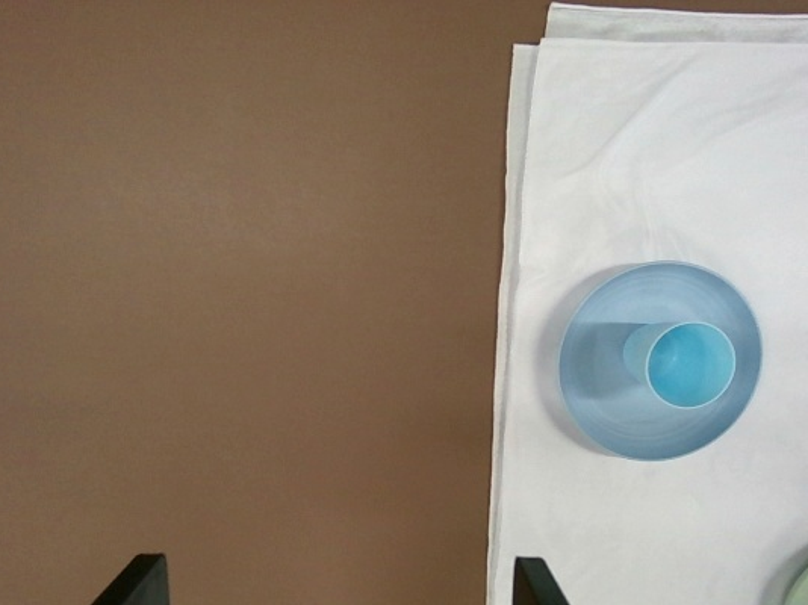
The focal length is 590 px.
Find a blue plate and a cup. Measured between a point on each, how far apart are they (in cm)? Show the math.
Blue plate: pixel (616, 409), depth ~ 59.3 cm
Cup: pixel (683, 362), depth ~ 55.2 cm
Gap in the image plane ~ 6.6 cm
Depth gap = 59.3 - 55.2 = 4.1 cm
Total distance = sqrt(gap in the image plane**2 + depth gap**2) = sqrt(6.6**2 + 4.1**2) = 7.8 cm
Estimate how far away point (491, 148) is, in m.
0.563
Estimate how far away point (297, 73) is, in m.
0.558
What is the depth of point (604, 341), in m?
0.586
